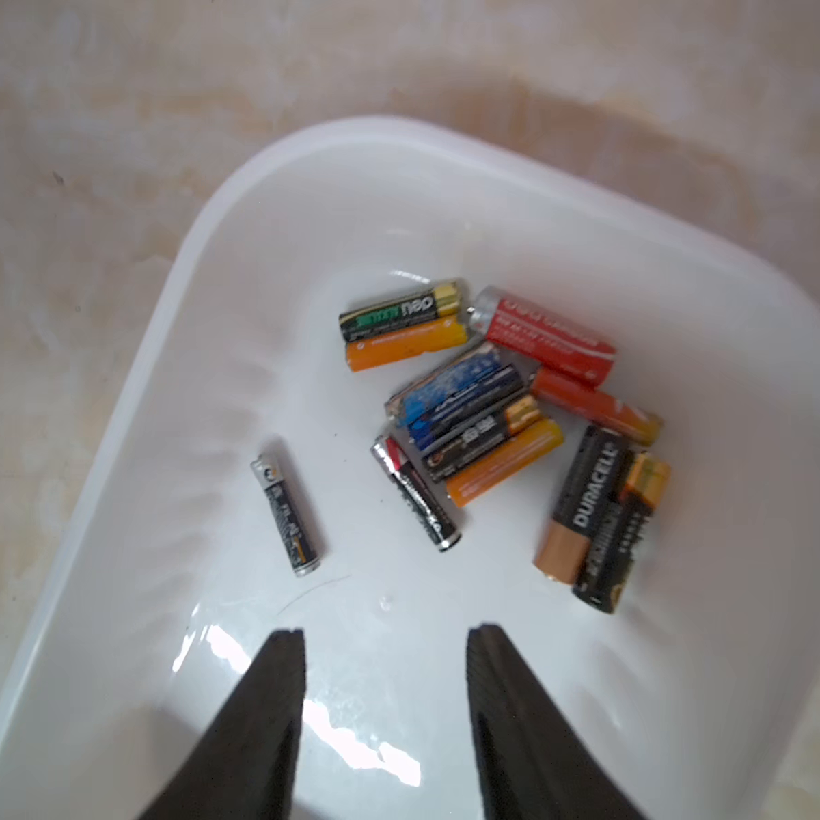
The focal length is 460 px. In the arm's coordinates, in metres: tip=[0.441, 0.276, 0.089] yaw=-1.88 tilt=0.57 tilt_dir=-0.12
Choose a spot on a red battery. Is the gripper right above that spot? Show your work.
Red battery: at (514, 322)
Spot straight below the gripper: (405, 571)
Offset right in the picture ~ 0.038 m
Offset up in the picture ~ 0.082 m
Picture right, in the arm's axes = (cos(yaw), sin(yaw)) = (cos(-1.88), sin(-1.88)) = (-0.304, -0.953)
Picture up, in the arm's axes = (-sin(yaw), cos(yaw)) = (0.953, -0.304)
Move = offset right * picture right + offset up * picture up = 0.038 * (-0.304, -0.953) + 0.082 * (0.953, -0.304) = (0.067, -0.061) m
Goal = tip + move = (0.441, 0.276) + (0.067, -0.061) = (0.508, 0.215) m
Length of the move = sqrt(0.067**2 + (-0.061)**2) = 0.091 m
Lined up (within 0.02 m)? 0.091 >= 0.02, so no
